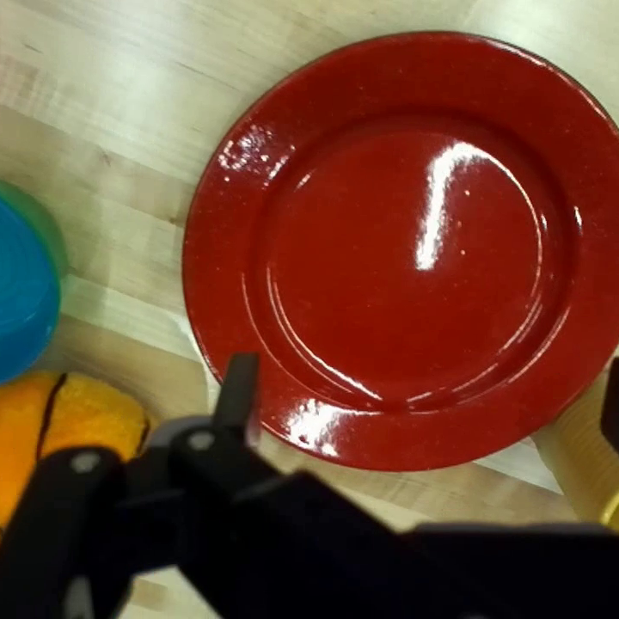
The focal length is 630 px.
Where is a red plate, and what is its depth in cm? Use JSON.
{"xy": [416, 230], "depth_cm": 36.7}
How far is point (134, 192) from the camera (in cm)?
35.9
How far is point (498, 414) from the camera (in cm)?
39.5
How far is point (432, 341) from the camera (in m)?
0.392
